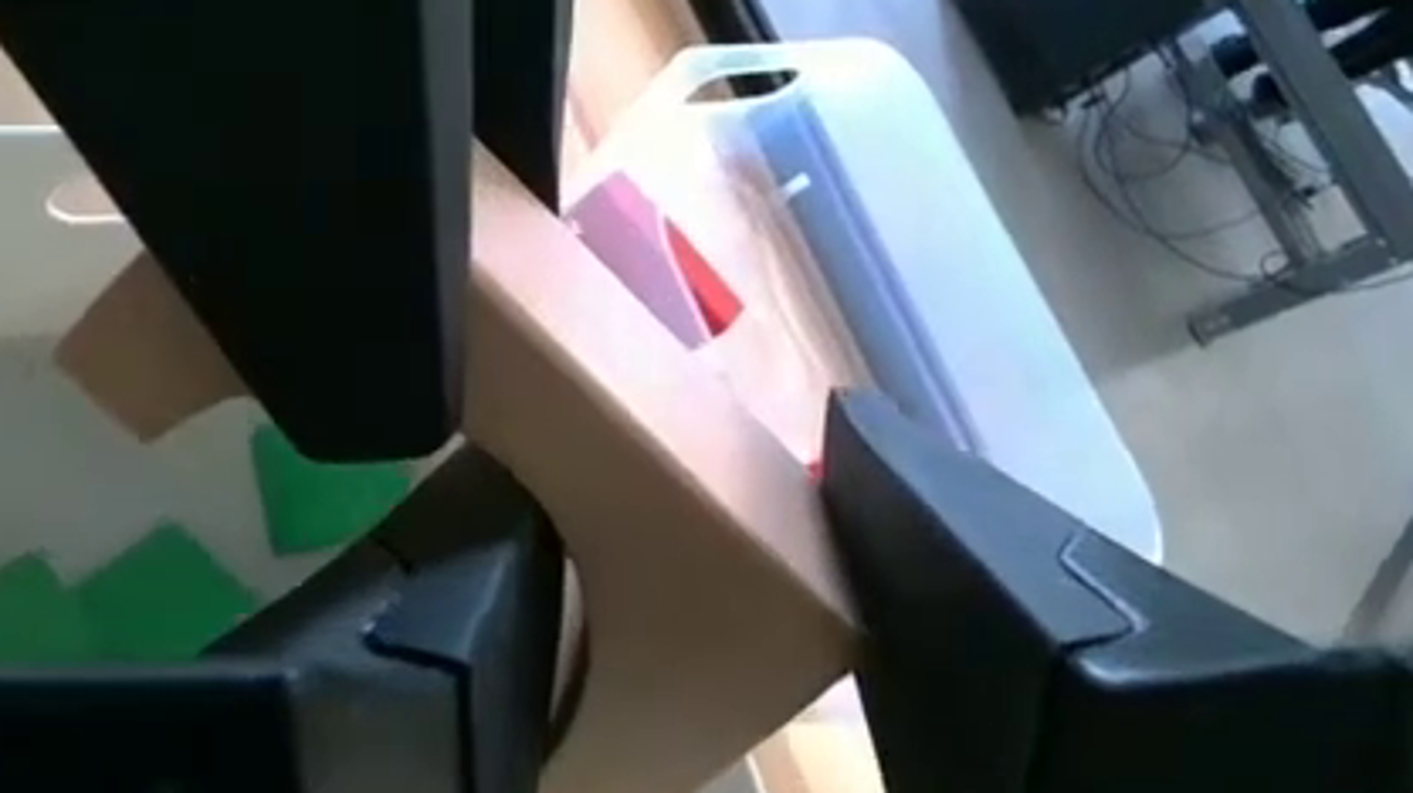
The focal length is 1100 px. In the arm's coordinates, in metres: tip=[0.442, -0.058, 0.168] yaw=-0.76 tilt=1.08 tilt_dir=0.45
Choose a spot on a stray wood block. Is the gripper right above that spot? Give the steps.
Stray wood block: pixel (665, 482)
Going straight down, the gripper lands at: (702, 437)
Error right in the picture: about -0.013 m
Error up in the picture: about -0.012 m
Picture right, in the arm's axes = (cos(yaw), sin(yaw)) = (cos(-0.76), sin(-0.76)) = (0.725, -0.689)
Picture up, in the arm's axes = (-sin(yaw), cos(yaw)) = (0.689, 0.725)
Move = error right * picture right + error up * picture up = -0.013 * (0.725, -0.689) + (-0.012) * (0.689, 0.725) = (-0.018, 0.000) m
Target = tip + move = (0.442, -0.058) + (-0.018, 0.000) = (0.424, -0.058) m
Distance to move = sqrt((-0.018)^2 + 0.000^2) = 0.018 m
Lined up (within 0.02 m)? 0.018 < 0.02, so yes
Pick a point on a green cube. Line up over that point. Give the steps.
Green cube: pixel (160, 601)
Going straight down, the gripper lands at: (702, 437)
Error right in the picture: about -0.012 m
Error up in the picture: about 0.023 m (measured parallel to the ground, though from here the point appears below the landing spot)
Picture right, in the arm's axes = (cos(yaw), sin(yaw)) = (cos(-0.76), sin(-0.76)) = (0.725, -0.689)
Picture up, in the arm's axes = (-sin(yaw), cos(yaw)) = (0.689, 0.725)
Move = error right * picture right + error up * picture up = -0.012 * (0.725, -0.689) + 0.023 * (0.689, 0.725) = (0.007, 0.025) m
Target = tip + move = (0.442, -0.058) + (0.007, 0.025) = (0.449, -0.033) m
Distance to move = sqrt(0.007^2 + 0.025^2) = 0.026 m
Already lined up (within 0.02 m)? 0.026 >= 0.02, so no
